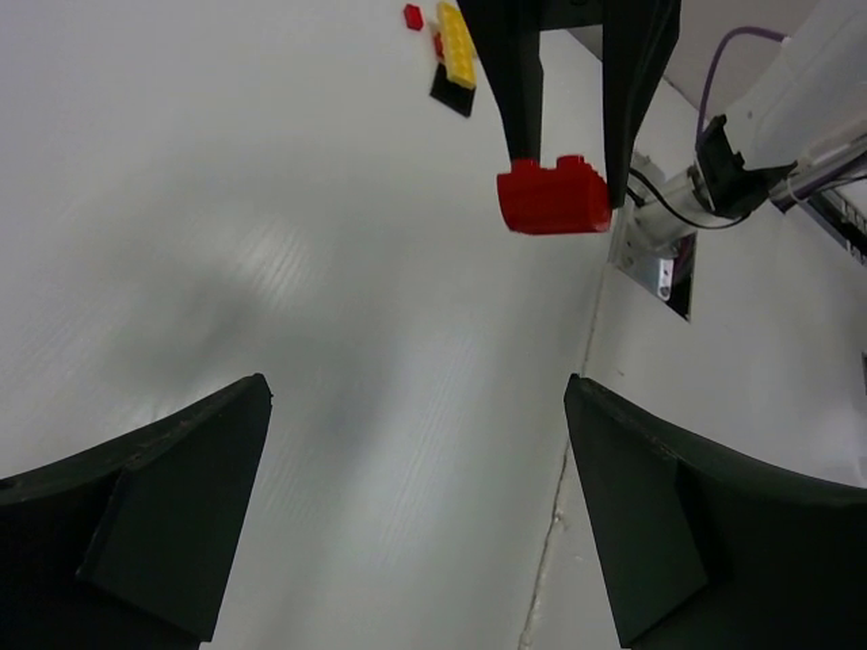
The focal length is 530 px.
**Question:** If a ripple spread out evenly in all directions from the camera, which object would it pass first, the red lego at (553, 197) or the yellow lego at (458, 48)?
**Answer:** the red lego

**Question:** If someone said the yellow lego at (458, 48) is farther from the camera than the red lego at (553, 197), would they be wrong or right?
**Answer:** right

